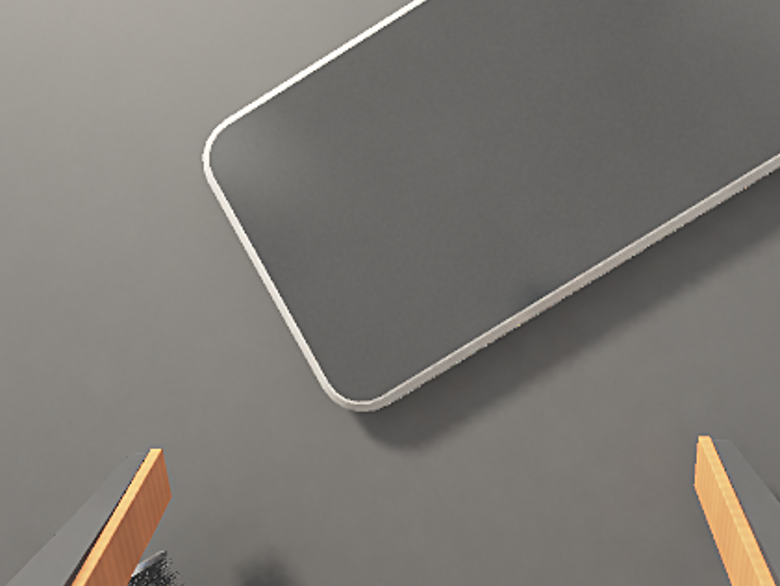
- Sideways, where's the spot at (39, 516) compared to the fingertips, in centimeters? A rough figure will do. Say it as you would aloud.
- left: eight centimetres
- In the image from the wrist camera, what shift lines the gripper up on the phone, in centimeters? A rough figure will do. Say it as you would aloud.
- right: three centimetres, up: six centimetres
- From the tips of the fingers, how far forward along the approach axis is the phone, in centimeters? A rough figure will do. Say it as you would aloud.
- three centimetres
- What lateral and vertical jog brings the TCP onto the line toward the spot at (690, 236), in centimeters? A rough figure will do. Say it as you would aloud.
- right: five centimetres, up: four centimetres
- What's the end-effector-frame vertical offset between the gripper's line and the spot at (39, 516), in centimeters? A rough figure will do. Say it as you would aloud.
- down: two centimetres
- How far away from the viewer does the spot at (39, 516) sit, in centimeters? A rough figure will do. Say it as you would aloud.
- eighteen centimetres
